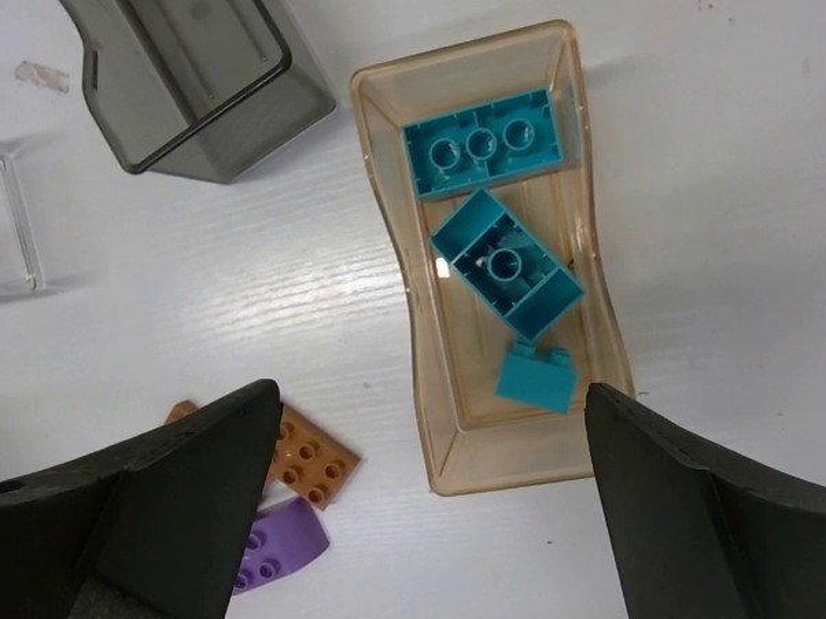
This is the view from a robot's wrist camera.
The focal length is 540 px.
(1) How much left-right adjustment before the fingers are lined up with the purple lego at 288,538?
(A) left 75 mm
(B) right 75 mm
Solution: A
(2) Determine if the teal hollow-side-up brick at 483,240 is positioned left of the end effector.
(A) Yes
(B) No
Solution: B
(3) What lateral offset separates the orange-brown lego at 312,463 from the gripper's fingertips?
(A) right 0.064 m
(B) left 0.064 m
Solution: B
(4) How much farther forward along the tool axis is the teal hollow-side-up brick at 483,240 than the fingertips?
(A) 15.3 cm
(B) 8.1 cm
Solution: B
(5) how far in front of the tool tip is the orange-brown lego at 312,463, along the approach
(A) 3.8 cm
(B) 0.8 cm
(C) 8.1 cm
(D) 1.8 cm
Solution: A
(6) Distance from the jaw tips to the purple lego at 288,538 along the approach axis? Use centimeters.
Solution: 0.9 cm
